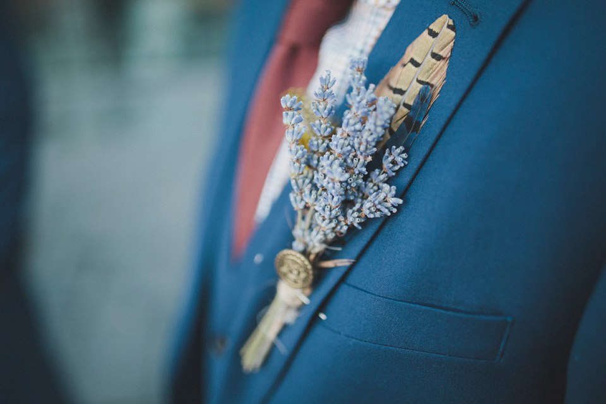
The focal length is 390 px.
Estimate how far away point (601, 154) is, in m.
0.167
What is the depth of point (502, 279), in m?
0.180
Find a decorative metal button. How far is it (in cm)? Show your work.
Pixel: (294, 269)
Opposite edges: (278, 252), (310, 284)
Span in the image = √((310 − 278)² + (284 − 252)²) = 45 px
Actual span ≈ 2.2 cm
Distance from the camera = focal length × actual span ÷ span in the image = 390 × 2.2 ÷ 45 = 19.1 cm
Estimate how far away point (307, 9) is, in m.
0.256
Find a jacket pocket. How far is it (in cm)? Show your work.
Pixel: (416, 325)
Opposite edges: (325, 310), (505, 342)
Span in the image = √((505 − 325)² + (342 − 310)²) = 183 px
Actual span ≈ 8.7 cm
Distance from the camera = focal length × actual span ÷ span in the image = 390 × 8.7 ÷ 183 = 18.5 cm
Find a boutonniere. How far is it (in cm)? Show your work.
Pixel: (348, 169)
Opposite edges: (242, 366), (444, 15)
Span in the image = √((444 − 242)² + (366 − 15)²) = 405 px
Actual span ≈ 17.5 cm
Distance from the camera = focal length × actual span ÷ span in the image = 390 × 17.5 ÷ 405 = 16.9 cm
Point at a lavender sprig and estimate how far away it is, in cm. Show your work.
Pixel: (339, 163)
Opposite edges: (317, 255), (356, 59)
Span in the image = √((356 − 317)² + (255 − 59)²) = 200 px
Actual span ≈ 8.4 cm
Distance from the camera = focal length × actual span ÷ span in the image = 390 × 8.4 ÷ 200 = 16.4 cm
